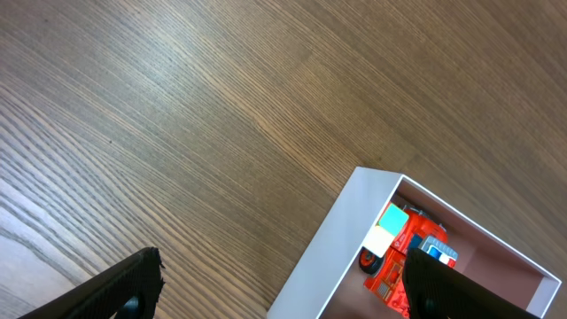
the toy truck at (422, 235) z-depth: 0.290 m
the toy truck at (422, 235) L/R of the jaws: right
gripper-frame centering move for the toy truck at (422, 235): right: 0.140 m, then down: 0.124 m
